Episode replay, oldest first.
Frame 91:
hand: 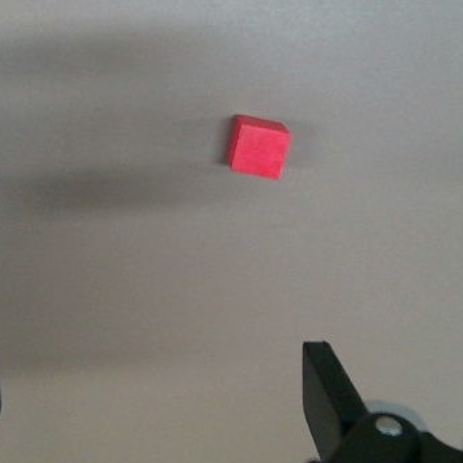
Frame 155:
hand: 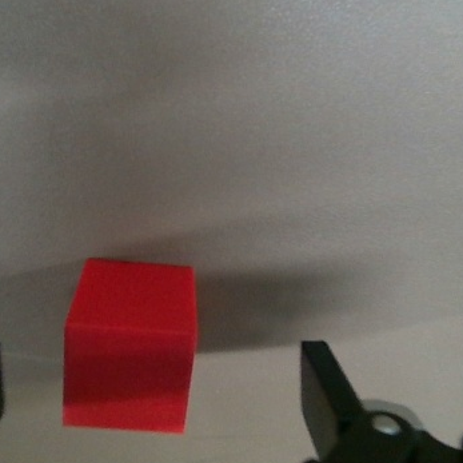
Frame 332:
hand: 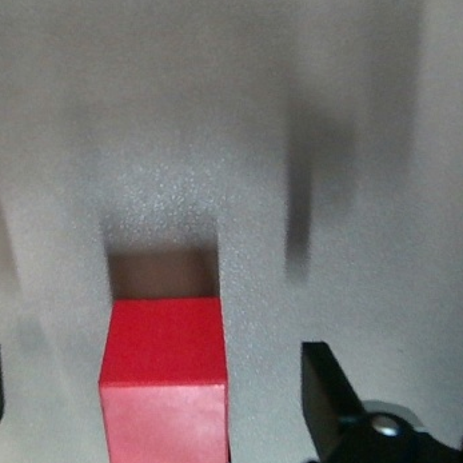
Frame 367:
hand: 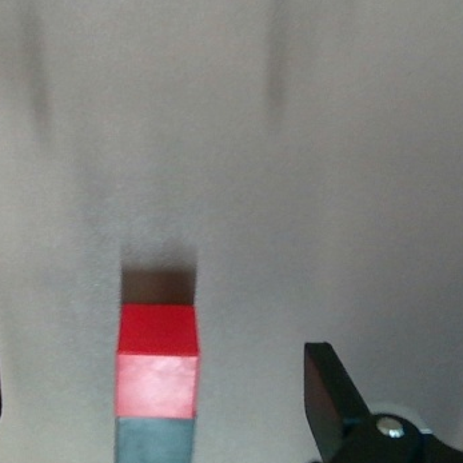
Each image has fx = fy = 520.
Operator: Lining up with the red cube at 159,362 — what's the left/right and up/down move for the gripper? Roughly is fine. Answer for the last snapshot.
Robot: Right: 0 centimetres and down: 3 centimetres
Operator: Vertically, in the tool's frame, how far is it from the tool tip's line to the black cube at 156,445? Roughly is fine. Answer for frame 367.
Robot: Down: 7 centimetres
